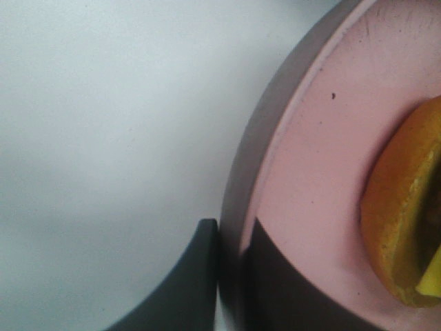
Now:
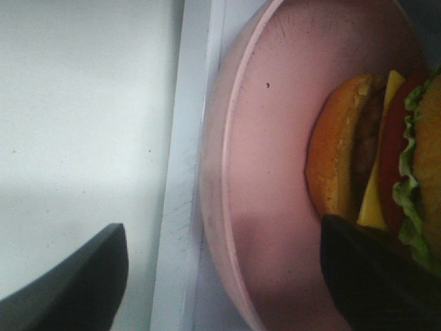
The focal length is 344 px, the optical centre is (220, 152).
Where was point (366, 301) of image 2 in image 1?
on the gripper
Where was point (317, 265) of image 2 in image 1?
on the gripper
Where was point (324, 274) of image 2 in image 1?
on the gripper
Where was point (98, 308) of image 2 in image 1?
on the gripper
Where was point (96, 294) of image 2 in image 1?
on the gripper
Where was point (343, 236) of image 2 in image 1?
on the gripper
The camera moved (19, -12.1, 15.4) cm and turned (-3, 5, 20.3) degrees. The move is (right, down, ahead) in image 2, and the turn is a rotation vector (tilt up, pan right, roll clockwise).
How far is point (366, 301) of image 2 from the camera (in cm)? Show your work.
Same point in image 1: it moves with the camera, so can't triangulate
Estimated depth ~ 8.5 cm
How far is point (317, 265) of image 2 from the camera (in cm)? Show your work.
Same point in image 1: it moves with the camera, so can't triangulate
Estimated depth ~ 11.5 cm
